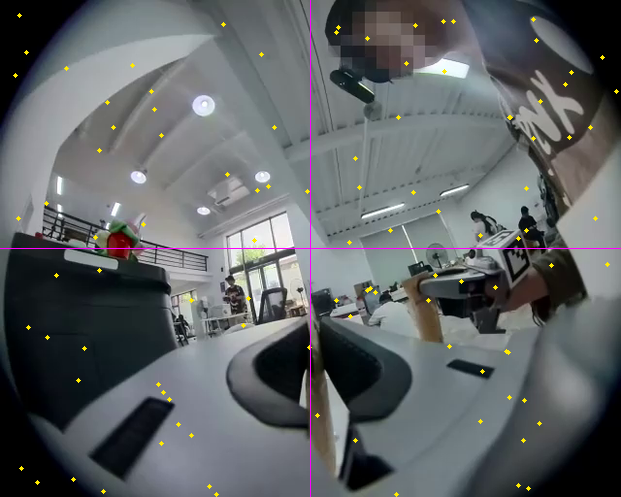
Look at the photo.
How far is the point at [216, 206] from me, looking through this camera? 5.04 meters.
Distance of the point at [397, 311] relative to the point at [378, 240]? 3.36 meters.
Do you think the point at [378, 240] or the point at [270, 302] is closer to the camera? The point at [270, 302].
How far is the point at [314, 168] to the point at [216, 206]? 4.86 meters.
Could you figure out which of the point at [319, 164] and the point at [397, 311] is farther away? The point at [319, 164].
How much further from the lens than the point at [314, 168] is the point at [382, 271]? 2.46 meters.
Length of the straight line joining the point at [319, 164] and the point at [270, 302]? 1.91 meters.
